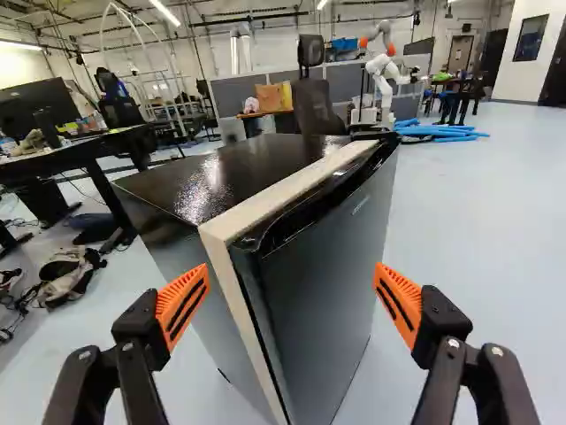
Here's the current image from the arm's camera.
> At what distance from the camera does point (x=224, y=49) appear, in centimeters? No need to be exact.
607
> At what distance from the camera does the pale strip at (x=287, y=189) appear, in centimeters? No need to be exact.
28
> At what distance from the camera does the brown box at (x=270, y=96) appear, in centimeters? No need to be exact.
269
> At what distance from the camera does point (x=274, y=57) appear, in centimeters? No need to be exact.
664
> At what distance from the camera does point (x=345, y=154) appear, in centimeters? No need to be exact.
40
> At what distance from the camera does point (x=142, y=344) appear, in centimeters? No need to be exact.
11
